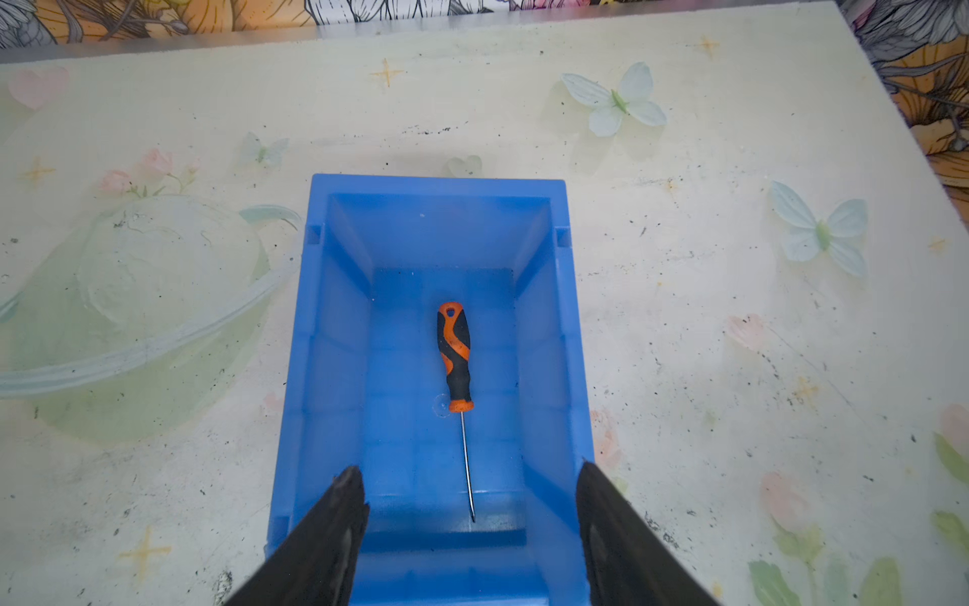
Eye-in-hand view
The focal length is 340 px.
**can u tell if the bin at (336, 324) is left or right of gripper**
left

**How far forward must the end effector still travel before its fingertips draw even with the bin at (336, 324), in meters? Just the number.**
0.119

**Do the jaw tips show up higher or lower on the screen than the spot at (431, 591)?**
Higher.

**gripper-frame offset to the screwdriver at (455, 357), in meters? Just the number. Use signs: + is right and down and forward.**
(-0.012, 0.073, 0.154)

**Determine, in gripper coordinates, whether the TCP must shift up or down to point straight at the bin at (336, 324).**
down

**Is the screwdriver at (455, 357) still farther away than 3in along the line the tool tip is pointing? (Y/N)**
Y.

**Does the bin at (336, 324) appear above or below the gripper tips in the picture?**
Above.

